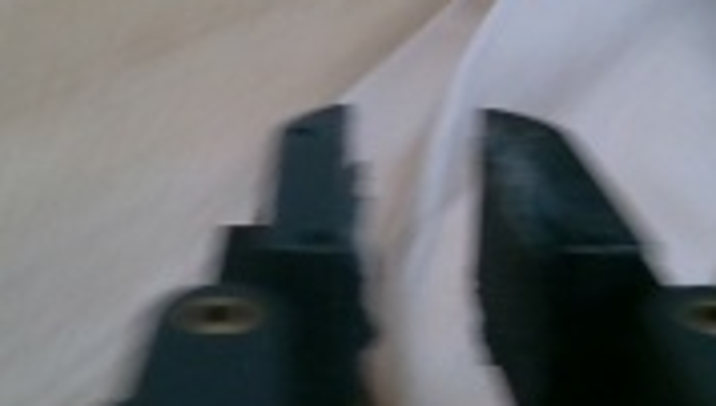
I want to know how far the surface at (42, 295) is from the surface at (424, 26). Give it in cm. 11.4 cm.
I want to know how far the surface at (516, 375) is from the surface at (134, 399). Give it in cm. 4.1 cm.
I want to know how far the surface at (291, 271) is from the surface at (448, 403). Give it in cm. 8.3 cm.
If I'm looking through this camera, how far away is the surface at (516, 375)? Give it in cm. 8.8 cm.
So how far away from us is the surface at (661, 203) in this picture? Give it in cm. 21.0 cm.
